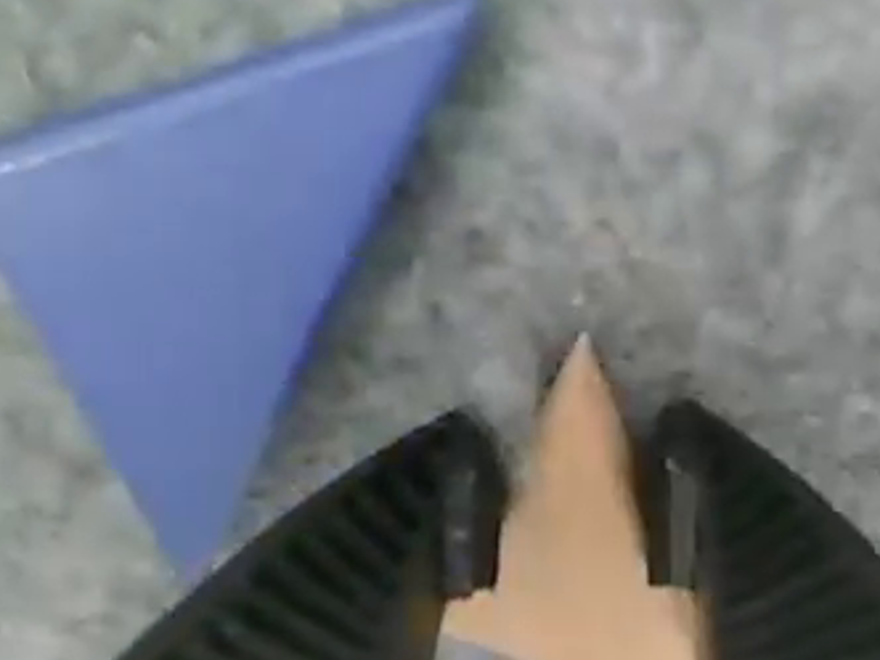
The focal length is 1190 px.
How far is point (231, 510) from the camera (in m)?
0.118
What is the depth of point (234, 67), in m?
0.101
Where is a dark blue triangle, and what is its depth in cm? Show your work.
Position in the image: (208, 242)
Endpoints: (32, 129), (341, 283)
Apparent size = sqrt((341 - 32)^2 + (283 - 129)^2) = 345 px
Actual size: about 2.9 cm
Depth = focal length * actual size / apparent size = 1190 * 2.9 / 345 = 10.0 cm
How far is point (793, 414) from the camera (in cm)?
11.9
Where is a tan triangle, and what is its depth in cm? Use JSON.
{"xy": [579, 547], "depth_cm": 12.1}
